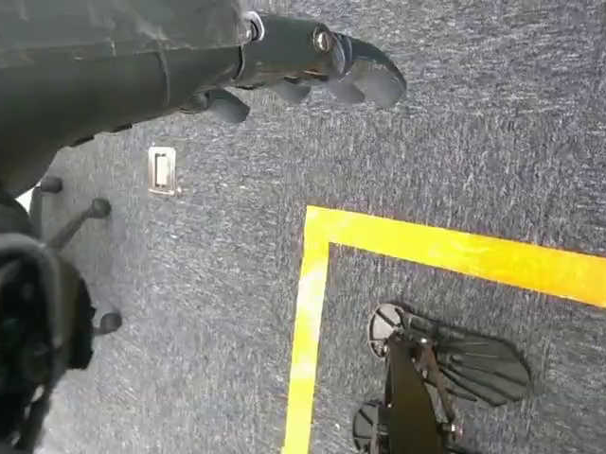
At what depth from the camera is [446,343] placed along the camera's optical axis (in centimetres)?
56.7

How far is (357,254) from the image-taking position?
2.175 ft

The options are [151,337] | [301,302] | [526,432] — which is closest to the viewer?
[526,432]

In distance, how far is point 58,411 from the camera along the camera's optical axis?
1404 mm

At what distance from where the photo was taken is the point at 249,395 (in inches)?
33.39

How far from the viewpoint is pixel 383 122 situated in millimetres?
618

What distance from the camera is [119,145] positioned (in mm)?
1067

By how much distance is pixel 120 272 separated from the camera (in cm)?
110.5

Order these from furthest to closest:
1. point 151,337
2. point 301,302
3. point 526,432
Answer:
point 151,337
point 301,302
point 526,432

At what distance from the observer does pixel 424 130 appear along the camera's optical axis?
0.580 m

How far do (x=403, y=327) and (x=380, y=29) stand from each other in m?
0.448

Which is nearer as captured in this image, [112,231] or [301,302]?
[301,302]

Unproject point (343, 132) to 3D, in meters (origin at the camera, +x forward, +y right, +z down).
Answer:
(0.662, 0.066, -0.154)

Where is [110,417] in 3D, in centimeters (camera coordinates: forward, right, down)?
(120.2, -57.6, 57.1)

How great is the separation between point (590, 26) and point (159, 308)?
3.226 feet

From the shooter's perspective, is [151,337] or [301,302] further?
[151,337]

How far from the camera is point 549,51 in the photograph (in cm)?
48.1

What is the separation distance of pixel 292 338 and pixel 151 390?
1.743 feet

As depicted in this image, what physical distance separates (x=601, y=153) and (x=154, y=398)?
109.0 centimetres

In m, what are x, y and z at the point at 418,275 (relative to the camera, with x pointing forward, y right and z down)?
(0.602, 0.171, 0.073)

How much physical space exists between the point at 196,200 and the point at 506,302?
642 mm

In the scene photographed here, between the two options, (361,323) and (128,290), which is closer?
(361,323)

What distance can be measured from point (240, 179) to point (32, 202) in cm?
93.9
